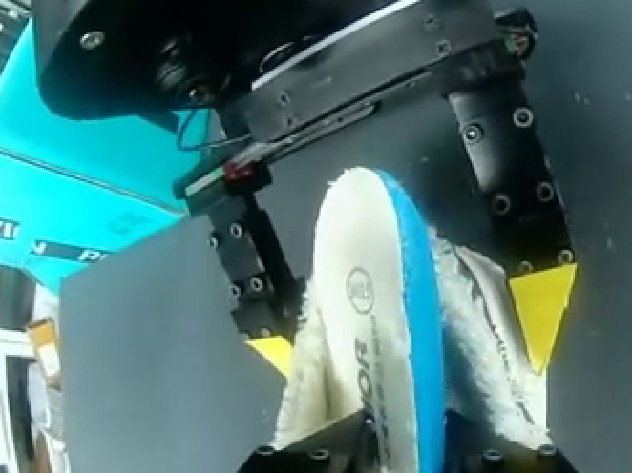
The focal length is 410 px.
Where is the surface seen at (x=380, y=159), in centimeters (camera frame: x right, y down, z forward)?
(2.9, -3.6, 18.4)

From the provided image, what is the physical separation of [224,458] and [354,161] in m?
0.179

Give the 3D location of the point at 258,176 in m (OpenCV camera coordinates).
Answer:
(-0.021, -0.022, 0.146)

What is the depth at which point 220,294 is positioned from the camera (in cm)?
22.9

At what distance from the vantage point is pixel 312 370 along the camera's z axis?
118 mm

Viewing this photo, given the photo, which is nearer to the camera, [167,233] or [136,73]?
[136,73]

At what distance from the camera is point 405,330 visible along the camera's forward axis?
0.292 feet

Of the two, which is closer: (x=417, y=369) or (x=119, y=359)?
(x=417, y=369)

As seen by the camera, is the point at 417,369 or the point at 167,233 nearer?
the point at 417,369

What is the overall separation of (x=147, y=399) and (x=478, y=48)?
0.949ft

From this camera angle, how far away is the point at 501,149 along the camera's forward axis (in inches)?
3.60

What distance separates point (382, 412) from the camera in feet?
0.314

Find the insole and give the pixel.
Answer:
(384,277)

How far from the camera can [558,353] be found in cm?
11.9

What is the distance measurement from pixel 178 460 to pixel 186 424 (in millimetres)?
31

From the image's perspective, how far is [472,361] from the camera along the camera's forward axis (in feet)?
0.313

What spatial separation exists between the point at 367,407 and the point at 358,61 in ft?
0.298

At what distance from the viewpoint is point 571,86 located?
137 mm
